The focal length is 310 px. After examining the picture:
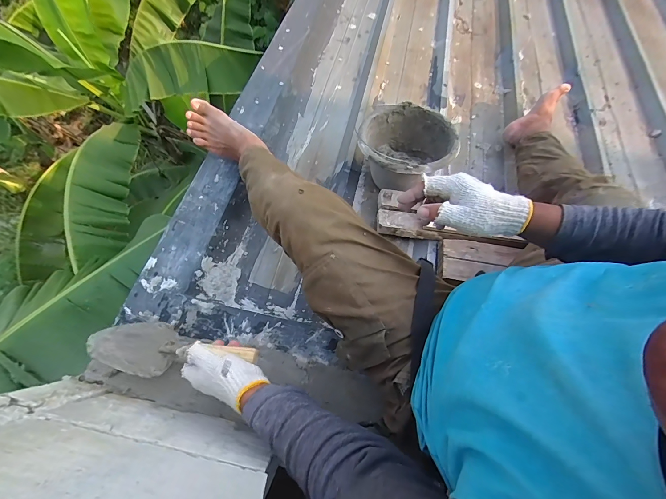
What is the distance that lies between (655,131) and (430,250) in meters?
1.002

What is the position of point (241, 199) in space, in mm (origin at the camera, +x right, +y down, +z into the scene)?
(-241, -130, 820)

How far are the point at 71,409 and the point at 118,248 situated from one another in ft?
5.589

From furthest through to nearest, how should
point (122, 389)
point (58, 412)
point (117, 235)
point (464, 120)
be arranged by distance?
point (117, 235), point (464, 120), point (122, 389), point (58, 412)

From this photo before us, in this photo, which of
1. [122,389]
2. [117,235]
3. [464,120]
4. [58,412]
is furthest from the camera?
[117,235]

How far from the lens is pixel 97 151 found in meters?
2.164

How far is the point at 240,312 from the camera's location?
0.643 metres

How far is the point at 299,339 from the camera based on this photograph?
2.038 feet

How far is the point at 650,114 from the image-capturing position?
3.650 feet

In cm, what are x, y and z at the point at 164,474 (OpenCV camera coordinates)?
(-17.9, 24.0, 33.2)

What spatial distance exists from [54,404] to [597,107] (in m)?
1.709

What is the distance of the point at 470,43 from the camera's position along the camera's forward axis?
1338mm

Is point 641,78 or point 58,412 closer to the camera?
point 58,412

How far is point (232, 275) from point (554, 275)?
637 mm

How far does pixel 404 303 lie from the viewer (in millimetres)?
458

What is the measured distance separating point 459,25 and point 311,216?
1.490m

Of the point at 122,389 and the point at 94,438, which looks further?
the point at 122,389

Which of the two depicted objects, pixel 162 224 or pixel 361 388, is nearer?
pixel 361 388

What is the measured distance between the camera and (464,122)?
108.5cm

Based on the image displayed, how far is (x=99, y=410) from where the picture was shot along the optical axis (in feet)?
1.474

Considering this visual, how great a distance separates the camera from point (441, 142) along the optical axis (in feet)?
2.814

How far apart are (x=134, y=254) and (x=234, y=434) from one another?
1293 millimetres

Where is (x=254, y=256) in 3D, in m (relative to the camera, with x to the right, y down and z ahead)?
(-0.194, 0.018, 0.770)
